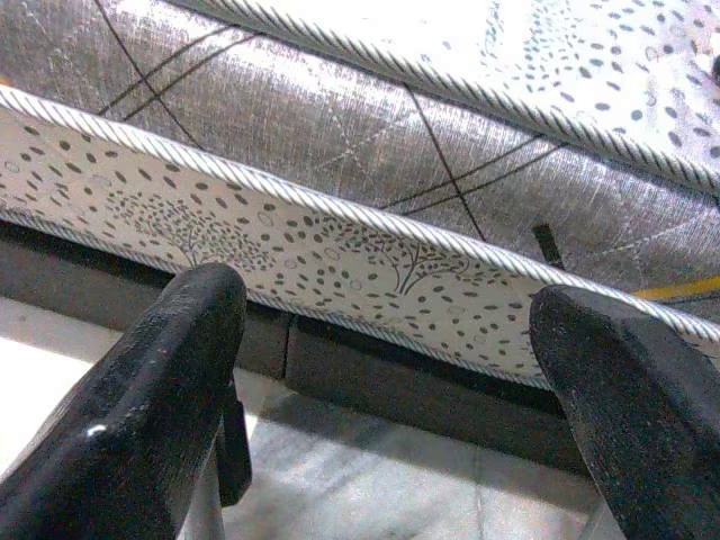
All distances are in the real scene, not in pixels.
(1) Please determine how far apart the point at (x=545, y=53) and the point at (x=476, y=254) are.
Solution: ~9.0 centimeters
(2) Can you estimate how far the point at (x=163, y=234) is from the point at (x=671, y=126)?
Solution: ~27.5 centimeters
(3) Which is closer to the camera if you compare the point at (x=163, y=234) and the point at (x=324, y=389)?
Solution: the point at (x=163, y=234)
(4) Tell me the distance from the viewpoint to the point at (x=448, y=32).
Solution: ~18.3 centimeters
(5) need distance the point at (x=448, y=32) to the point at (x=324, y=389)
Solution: ~37.5 centimeters
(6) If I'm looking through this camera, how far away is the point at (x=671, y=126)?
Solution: ~18.9 centimeters
